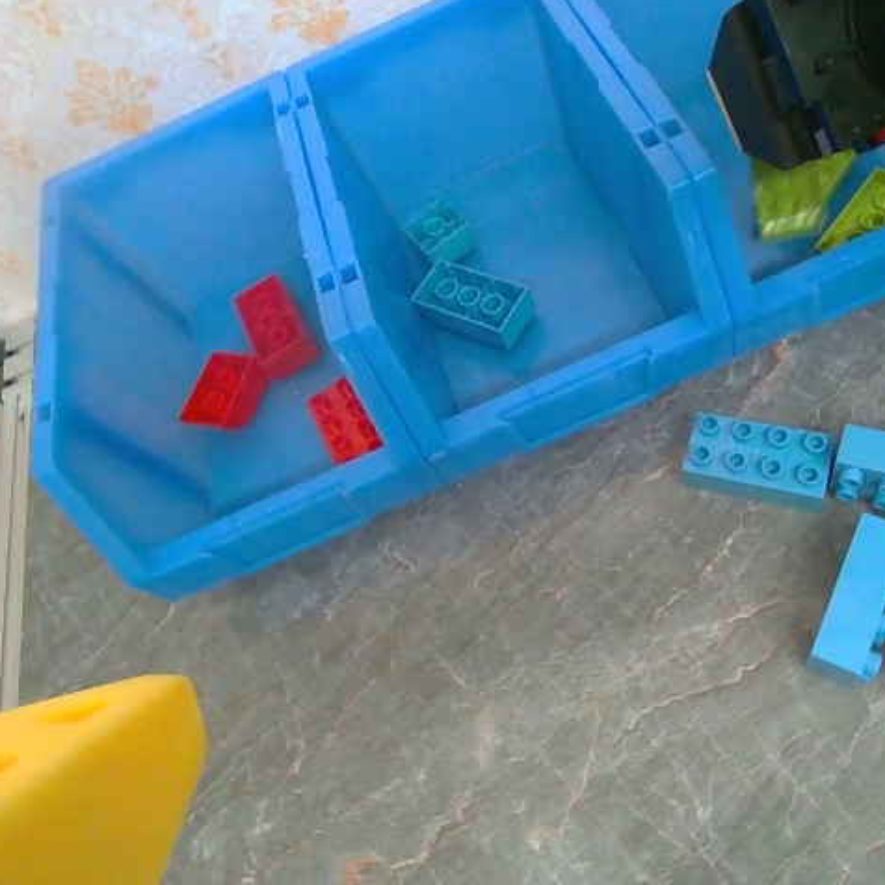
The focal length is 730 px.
> Would a 5 cm slot accommodate the red studded plastic brick at x=279, y=335 widthwise?
yes
> What would a ruler say the light blue brick at x=759, y=462 is, lengthwise? Measure in centimeters. Leave out the unit.
6.3
> How broad is the light blue brick at x=759, y=462? Measure in centimeters. Leave out the unit.
3.5
> Does the light blue brick at x=759, y=462 or the red studded plastic brick at x=279, y=335 sit farther from the camera?
red studded plastic brick
